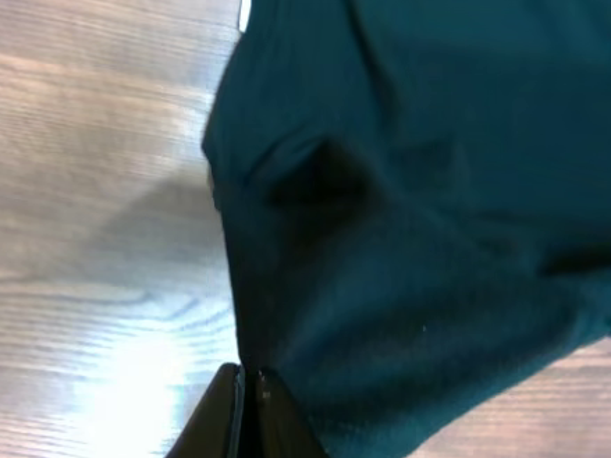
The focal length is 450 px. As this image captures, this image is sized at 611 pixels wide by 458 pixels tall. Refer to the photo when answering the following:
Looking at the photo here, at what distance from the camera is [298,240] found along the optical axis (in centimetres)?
35.8

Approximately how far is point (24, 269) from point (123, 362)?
0.11 m

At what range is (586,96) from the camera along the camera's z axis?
0.40m

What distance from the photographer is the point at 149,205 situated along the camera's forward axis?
13.35 inches

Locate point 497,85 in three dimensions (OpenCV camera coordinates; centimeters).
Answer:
(15.2, -11.5, 38.0)

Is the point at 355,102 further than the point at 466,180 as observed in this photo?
No

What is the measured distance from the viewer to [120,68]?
12.42 inches

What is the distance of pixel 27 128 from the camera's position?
308mm

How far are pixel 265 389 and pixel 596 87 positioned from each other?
0.43 m

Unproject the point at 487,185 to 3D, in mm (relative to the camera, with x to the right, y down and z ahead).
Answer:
(149, -36, 392)

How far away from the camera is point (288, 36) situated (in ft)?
1.10

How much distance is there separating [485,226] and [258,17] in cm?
24.8

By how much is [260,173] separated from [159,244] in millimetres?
97

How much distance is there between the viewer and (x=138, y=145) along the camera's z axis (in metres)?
0.33

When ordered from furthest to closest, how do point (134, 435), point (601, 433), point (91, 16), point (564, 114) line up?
point (601, 433) > point (564, 114) > point (134, 435) > point (91, 16)

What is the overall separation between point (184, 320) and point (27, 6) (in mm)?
261

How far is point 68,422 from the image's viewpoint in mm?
359

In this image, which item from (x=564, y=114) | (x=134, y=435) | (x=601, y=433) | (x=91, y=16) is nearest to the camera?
(x=91, y=16)

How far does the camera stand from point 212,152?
341 mm

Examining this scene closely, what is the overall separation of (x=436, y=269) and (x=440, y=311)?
0.04 m

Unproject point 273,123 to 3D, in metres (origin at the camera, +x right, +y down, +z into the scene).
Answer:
(-0.025, -0.080, 0.343)

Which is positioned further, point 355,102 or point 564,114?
point 564,114
